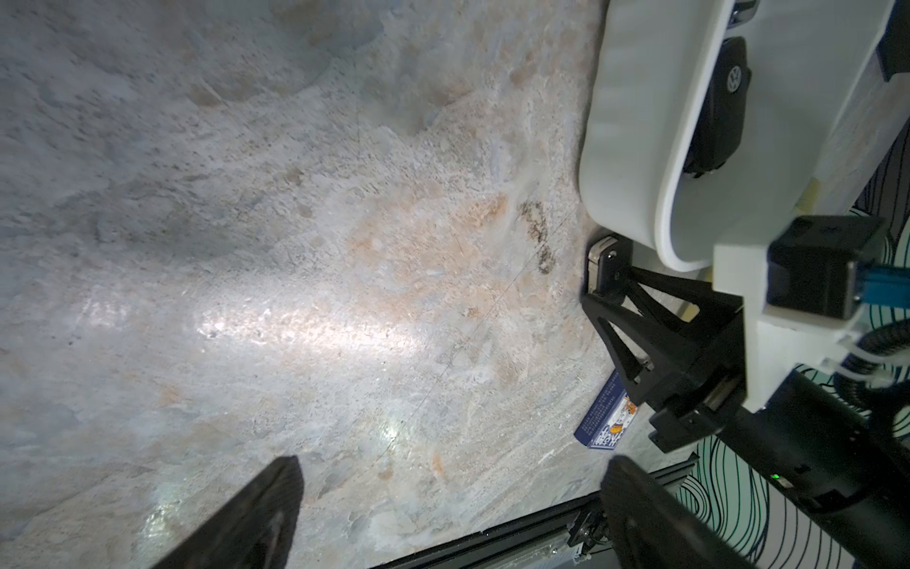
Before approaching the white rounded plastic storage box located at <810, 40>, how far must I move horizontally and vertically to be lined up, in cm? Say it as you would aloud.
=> Right by twenty-two centimetres, then up by thirteen centimetres.
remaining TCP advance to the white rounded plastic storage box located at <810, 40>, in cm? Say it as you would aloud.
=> Eighteen centimetres.
